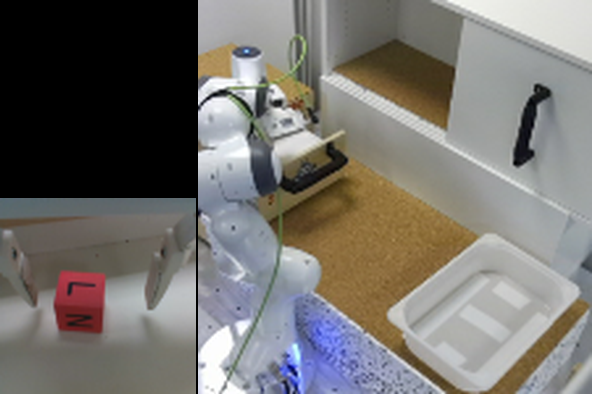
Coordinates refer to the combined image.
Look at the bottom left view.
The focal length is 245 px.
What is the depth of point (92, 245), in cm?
25.9
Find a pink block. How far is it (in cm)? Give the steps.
Position in the image: (80, 301)
Endpoints: (77, 329), (81, 273)
Size in pixels = sqrt((81 - 77)**2 + (329 - 273)**2) = 56 px
Physical size ~ 4.2 cm
Distance = focal length * physical size / size in pixels = 245 * 4.2 / 56 = 18.4 cm
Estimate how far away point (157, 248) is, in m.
0.262
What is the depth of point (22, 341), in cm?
18.5
